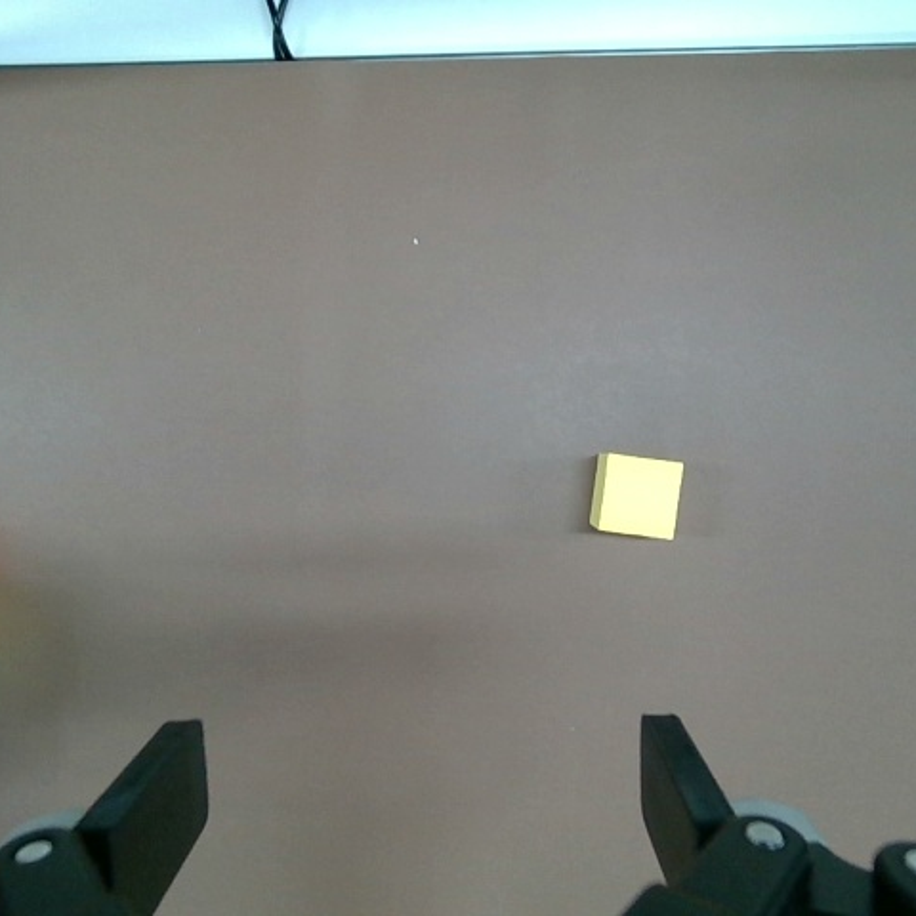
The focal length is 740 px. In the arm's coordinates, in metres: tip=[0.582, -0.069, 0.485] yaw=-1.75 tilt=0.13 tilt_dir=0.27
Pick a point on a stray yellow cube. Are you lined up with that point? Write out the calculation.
Stray yellow cube: pixel (634, 500)
Where the gripper would land: (487, 530)
Error right in the picture ≈ 0.119 m
Error up in the picture ≈ 0.028 m
Picture right, in the arm's axes = (cos(yaw), sin(yaw)) = (cos(-1.75), sin(-1.75)) = (-0.178, -0.984)
Picture up, in the arm's axes = (-sin(yaw), cos(yaw)) = (0.984, -0.178)
Move = error right × picture right + error up × picture up = 0.119 × (-0.178, -0.984) + 0.028 × (0.984, -0.178) = (0.006, -0.122) m
Goal = tip + move = (0.582, -0.069) + (0.006, -0.122) = (0.588, -0.191) m
Length of the move = √(0.006² + (-0.122)²) = 0.122 m
Lined up (within 0.02 m)? 0.122 ≥ 0.02, so no
